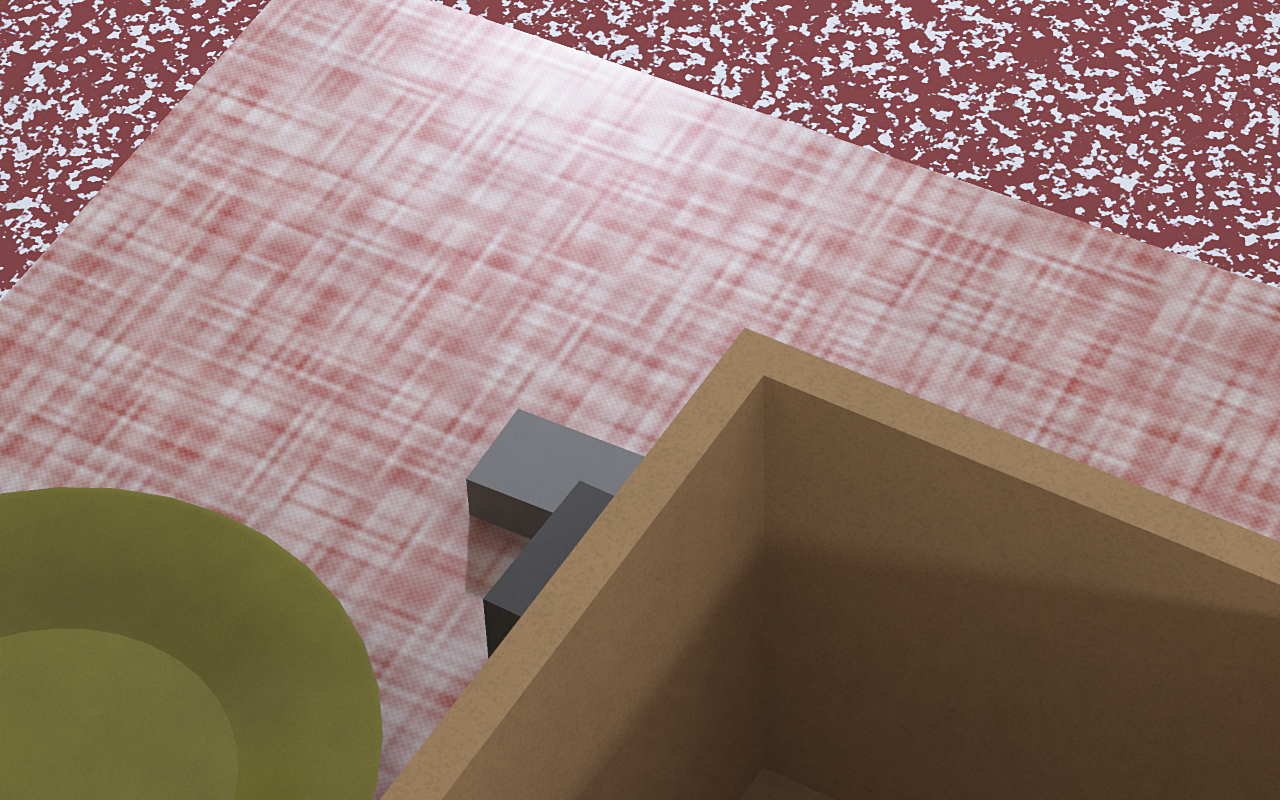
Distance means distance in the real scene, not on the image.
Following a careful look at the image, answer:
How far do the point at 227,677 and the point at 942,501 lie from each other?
256 millimetres

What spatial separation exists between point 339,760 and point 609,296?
0.215 meters

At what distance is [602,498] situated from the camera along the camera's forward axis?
1027 millimetres

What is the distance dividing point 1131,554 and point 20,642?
363 mm

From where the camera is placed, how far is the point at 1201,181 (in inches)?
92.51

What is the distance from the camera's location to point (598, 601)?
0.852 m

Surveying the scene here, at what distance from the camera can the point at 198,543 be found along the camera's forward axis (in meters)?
1.066

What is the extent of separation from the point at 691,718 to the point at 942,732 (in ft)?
0.232

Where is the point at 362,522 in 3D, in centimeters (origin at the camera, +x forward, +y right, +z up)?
(109.2, -8.6, -3.8)

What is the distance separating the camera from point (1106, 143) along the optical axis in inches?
93.58

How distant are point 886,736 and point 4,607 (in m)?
0.276

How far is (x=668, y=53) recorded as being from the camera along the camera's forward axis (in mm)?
2450

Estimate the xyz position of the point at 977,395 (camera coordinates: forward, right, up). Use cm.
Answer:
(112.1, 10.8, 0.1)

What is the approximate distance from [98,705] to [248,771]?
0.053 m

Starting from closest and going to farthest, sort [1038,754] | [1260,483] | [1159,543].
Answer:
1. [1159,543]
2. [1038,754]
3. [1260,483]

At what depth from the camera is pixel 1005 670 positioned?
92.7cm

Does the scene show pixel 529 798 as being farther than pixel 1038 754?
No

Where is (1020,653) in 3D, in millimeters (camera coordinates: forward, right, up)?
(919, 100, -66)

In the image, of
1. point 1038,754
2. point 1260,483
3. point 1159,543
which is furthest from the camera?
point 1260,483

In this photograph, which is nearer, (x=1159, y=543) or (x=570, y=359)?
(x=1159, y=543)

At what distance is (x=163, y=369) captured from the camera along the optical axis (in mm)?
1138

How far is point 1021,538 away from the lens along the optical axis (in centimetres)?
88.7
